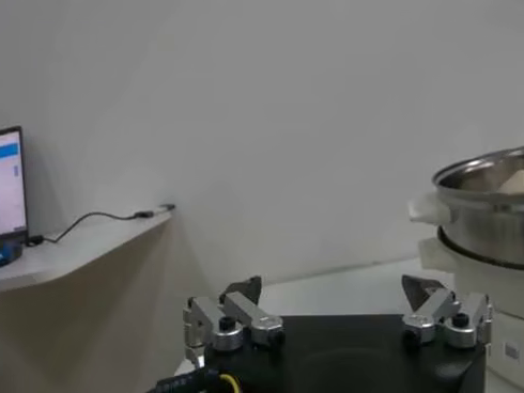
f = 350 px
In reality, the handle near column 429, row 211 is 0.042m wide.
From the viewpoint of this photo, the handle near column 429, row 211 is 0.405m away.
